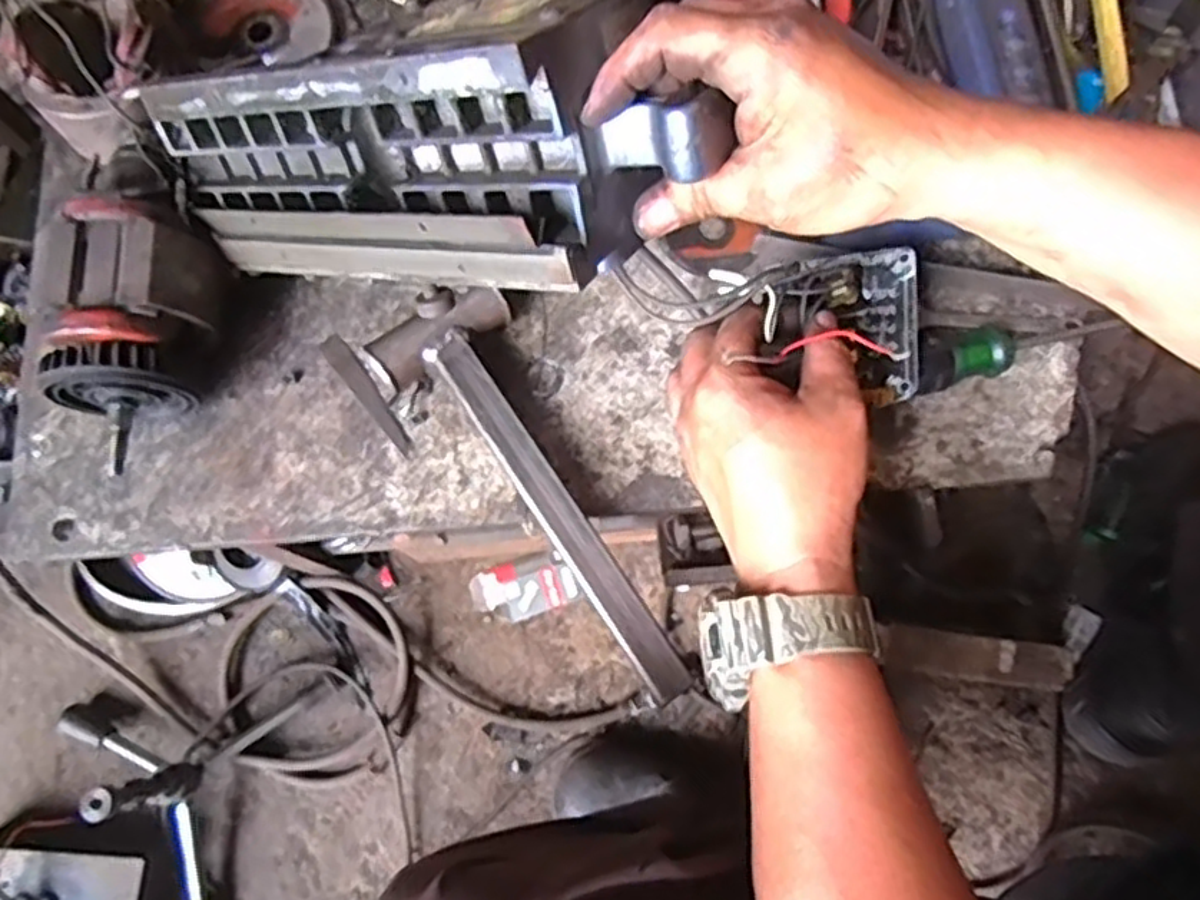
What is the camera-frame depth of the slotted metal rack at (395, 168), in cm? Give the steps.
Edges: (190, 199), (583, 165)
Physical span across the line of sight ≈ 18.8 cm
Apparent span = √((583 - 190)² + (199 - 165)²) = 394 px
Focal length ≈ 850 px
Distance = focal length · physical span / apparent span = 850 · 18.8 / 394 = 40.6 cm
